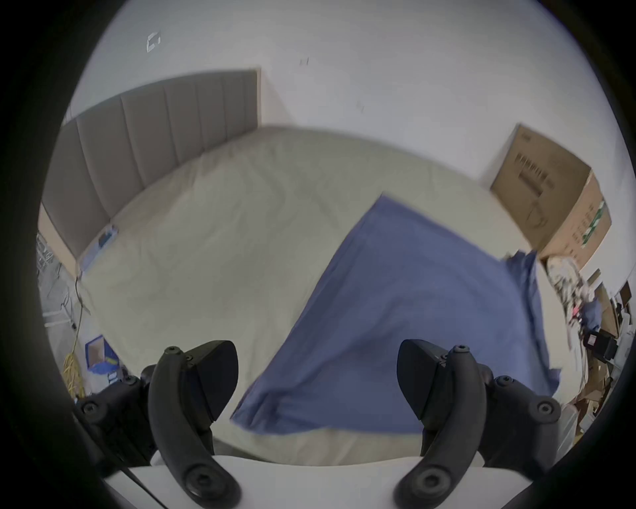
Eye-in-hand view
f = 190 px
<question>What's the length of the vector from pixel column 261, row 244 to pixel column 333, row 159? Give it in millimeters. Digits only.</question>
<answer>438</answer>
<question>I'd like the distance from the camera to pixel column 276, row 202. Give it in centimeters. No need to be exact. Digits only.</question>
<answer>39</answer>
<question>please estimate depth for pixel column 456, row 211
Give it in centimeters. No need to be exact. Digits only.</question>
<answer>48</answer>
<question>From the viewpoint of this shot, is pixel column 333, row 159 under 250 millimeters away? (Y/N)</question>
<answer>N</answer>
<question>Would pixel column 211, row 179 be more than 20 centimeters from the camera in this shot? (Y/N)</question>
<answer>Y</answer>
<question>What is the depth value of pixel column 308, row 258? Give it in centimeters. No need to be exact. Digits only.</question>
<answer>30</answer>
